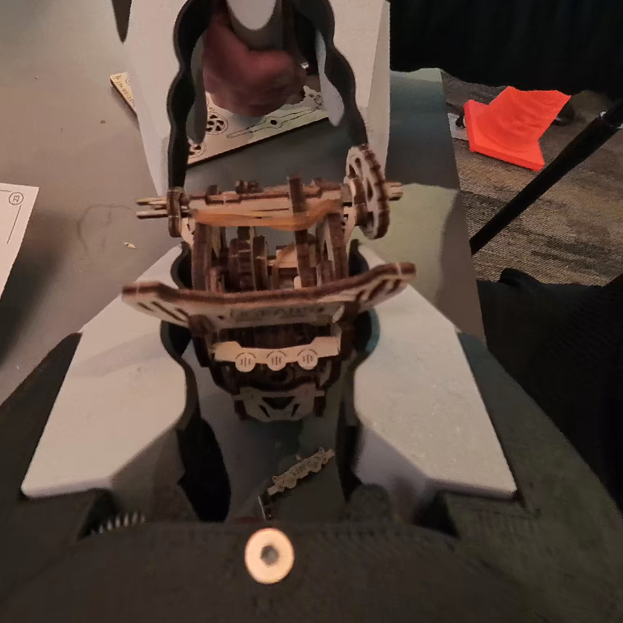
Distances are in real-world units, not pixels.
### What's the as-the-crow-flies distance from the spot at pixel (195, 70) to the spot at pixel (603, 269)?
157.4 cm

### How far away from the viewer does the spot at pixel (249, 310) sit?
8.8 cm

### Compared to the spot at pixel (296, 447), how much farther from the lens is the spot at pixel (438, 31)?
6.2 cm

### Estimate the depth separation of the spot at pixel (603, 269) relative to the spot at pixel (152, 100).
125.5 cm

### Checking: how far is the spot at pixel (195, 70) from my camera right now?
15.9 cm

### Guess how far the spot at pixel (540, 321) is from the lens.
26.5 cm

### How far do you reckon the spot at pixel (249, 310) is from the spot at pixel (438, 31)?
24.4 cm

